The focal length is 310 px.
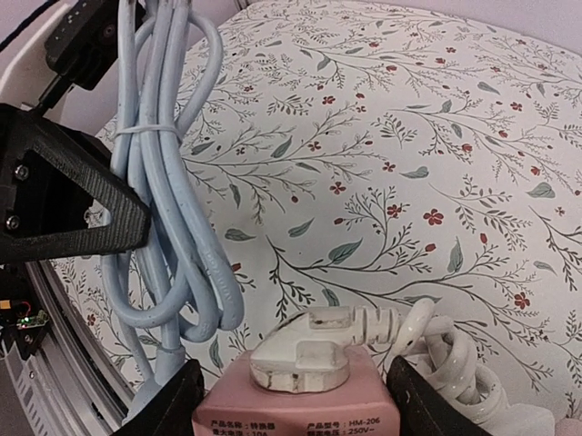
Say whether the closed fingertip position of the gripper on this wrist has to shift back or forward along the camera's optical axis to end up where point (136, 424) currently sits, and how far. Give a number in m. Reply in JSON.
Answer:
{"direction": "back", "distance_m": 0.038}

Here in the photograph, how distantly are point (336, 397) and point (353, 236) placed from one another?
19.0 cm

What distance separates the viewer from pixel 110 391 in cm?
23.4

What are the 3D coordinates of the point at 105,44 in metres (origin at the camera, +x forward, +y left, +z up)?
(0.120, 0.095, 0.087)

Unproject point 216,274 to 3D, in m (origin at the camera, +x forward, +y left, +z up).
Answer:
(0.103, 0.026, -0.020)

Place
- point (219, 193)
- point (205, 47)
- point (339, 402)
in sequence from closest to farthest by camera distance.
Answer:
point (339, 402) < point (219, 193) < point (205, 47)

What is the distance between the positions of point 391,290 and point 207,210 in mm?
197

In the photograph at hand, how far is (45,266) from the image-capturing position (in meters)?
0.35

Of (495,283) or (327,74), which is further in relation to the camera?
(327,74)

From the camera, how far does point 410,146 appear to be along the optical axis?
295mm

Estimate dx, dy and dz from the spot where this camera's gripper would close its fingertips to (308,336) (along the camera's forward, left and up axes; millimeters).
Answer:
(1, -4, 14)

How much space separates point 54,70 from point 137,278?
0.774 feet

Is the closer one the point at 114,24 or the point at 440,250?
the point at 114,24

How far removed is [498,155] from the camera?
0.26 m

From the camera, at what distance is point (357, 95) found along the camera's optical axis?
0.35 m

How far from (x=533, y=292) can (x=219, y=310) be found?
23.6cm

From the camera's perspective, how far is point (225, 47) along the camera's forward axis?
0.52 m

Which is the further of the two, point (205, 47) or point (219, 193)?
point (205, 47)

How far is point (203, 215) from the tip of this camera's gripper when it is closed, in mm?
63

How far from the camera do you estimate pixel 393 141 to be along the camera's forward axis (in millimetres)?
304

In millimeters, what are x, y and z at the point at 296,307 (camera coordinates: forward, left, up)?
(240, -4, -72)

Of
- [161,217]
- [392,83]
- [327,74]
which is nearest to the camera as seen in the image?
[161,217]

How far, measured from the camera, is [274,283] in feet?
0.84

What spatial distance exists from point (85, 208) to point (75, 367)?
0.24m

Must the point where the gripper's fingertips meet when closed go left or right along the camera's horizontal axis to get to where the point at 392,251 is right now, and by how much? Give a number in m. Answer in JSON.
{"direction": "right", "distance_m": 0.081}

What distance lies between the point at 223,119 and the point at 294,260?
0.760 feet

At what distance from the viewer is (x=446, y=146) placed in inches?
11.17
